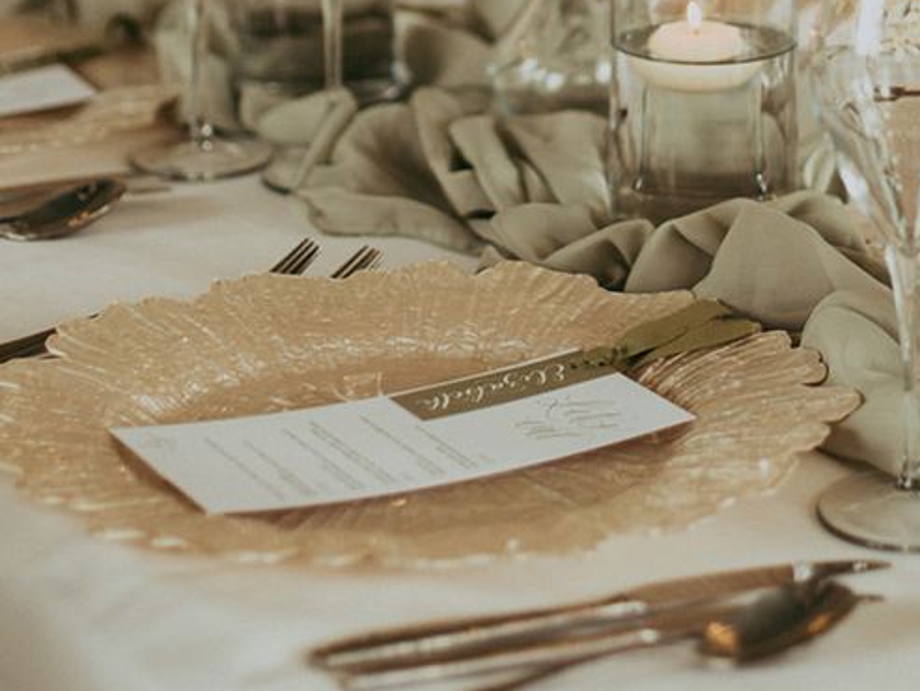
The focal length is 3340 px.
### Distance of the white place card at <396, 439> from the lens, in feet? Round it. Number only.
4

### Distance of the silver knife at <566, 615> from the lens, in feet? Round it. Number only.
4

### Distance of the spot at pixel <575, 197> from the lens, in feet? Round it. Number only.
5

